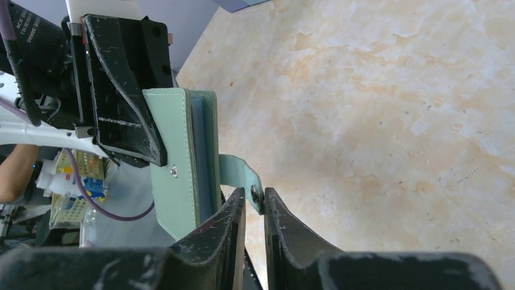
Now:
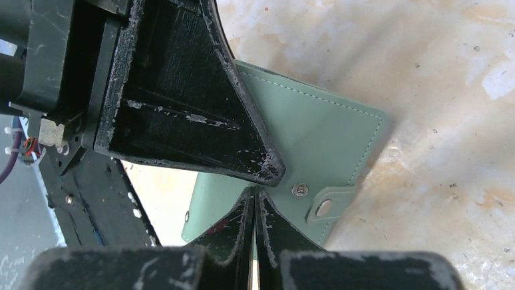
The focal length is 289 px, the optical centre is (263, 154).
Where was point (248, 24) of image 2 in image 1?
[298, 109]
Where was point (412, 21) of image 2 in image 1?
[377, 101]
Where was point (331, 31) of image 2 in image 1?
[339, 110]
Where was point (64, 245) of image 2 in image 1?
hidden
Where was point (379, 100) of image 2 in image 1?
[363, 142]
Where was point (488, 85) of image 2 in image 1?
[413, 129]
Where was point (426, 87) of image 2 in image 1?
[385, 133]
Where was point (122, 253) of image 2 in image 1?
on the gripper
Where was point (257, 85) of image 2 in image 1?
moved
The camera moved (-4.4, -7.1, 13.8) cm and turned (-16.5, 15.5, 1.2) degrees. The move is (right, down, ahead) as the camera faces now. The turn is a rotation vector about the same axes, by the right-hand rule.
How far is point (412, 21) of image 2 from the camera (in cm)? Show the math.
Match in image 1: (377, 101)
Lens distortion: small
Without the rotation = (377, 101) rotated by (16.5, -15.5, -1.2) degrees = (298, 12)
Disparity in x = 298 - 412 = -114 px
Pixels from centre = 298 - 263 = 35 px
Depth = (focal length × move right - pixels from centre × move ahead) / disparity = (289 × (-4.4) - 35 × 13.8) / (-114) = (-1271.6 - 483) / (-114) = -1754.6 / (-114) = 15.4 cm
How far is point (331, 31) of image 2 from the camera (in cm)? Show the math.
Match in image 1: (339, 110)
Lens distortion: small
Without the rotation = (339, 110) rotated by (16.5, -15.5, -1.2) degrees = (260, 20)
Disparity in x = 260 - 331 = -71 px
Pixels from centre = 260 - 263 = -3 px
Depth = (focal length × move right - pixels from centre × move ahead) / disparity = (289 × (-4.4) - (-3) × 13.8) / (-71) = (-1271.6 - (-41.4)) / (-71) = -1230.2 / (-71) = 17.3 cm
